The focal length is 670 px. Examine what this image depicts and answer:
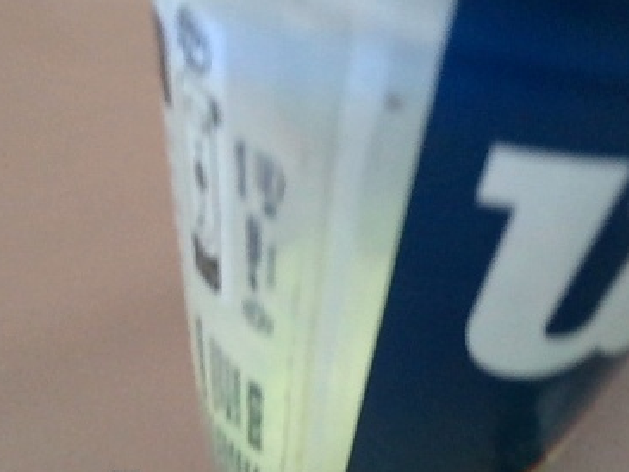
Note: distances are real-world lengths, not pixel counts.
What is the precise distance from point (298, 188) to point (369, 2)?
0.021 m

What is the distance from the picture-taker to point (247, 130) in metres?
0.074

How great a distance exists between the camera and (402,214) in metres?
0.071

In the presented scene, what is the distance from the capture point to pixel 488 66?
0.209 feet

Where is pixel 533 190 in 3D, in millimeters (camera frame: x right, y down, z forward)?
(23, -5, 70)

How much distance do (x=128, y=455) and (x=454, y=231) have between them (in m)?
0.185

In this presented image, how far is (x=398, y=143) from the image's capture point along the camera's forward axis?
68mm

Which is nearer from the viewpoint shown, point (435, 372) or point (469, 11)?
point (469, 11)

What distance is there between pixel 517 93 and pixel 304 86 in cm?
2.1

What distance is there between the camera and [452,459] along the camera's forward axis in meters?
0.100

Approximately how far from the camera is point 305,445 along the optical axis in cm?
9.9

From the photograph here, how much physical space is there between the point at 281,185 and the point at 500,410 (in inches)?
1.87

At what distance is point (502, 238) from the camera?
0.238ft

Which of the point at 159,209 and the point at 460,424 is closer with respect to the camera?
the point at 460,424

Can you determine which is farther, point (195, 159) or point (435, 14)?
point (195, 159)

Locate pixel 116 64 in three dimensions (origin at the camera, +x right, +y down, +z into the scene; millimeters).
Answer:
(-104, -91, 372)

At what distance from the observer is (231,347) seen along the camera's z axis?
0.315 ft

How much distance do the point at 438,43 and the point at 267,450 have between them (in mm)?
70

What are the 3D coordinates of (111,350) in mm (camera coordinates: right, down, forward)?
(-74, 42, 251)

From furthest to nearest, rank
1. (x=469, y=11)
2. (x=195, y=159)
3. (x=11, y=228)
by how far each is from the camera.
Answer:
(x=11, y=228) > (x=195, y=159) > (x=469, y=11)

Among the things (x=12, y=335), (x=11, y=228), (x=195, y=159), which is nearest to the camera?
(x=195, y=159)

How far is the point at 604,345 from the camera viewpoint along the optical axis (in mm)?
112
